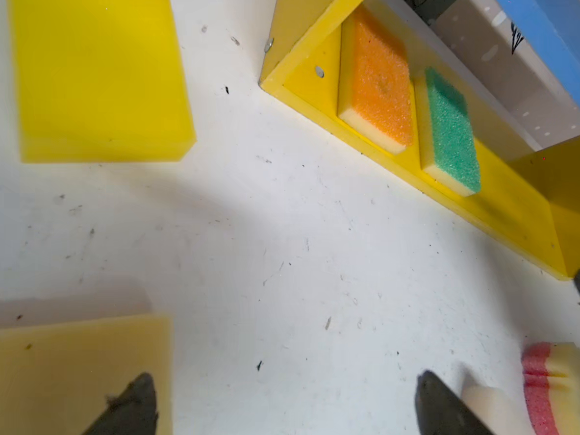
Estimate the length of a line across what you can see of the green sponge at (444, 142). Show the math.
Physical size ≈ 12.3 cm
Edge pixels: (431, 68), (454, 191)
Size in the image = √((454 − 431)² + (191 − 68)²) = 125 px
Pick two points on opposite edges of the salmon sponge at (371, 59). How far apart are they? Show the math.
Physical size ≈ 11.9 cm
Edge pixels: (368, 12), (377, 145)
Size in the image = √((377 − 368)² + (145 − 12)²) = 133 px
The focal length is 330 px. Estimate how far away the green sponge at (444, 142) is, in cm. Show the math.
Distance = focal length × physical size / size in the image = 330 × 12.3 / 125 = 32.5 cm
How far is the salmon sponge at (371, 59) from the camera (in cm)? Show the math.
Distance = focal length × physical size / size in the image = 330 × 11.9 / 133 = 29.5 cm
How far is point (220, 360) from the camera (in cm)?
16.5
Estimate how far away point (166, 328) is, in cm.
13.6
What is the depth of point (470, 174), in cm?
32.8
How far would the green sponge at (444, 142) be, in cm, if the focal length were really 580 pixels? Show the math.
Distance = focal length × physical size / size in the image = 580 × 12.3 / 125 = 57.1 cm
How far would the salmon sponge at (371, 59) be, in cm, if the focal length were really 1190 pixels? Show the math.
Distance = focal length × physical size / size in the image = 1190 × 11.9 / 133 = 106.5 cm
